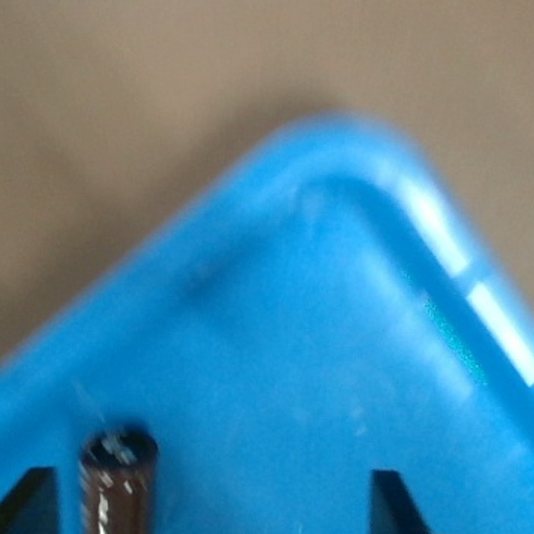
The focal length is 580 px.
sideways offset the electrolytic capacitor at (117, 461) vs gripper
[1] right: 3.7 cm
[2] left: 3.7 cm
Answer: 2
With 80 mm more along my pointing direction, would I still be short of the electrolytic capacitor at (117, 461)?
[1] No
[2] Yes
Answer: 1
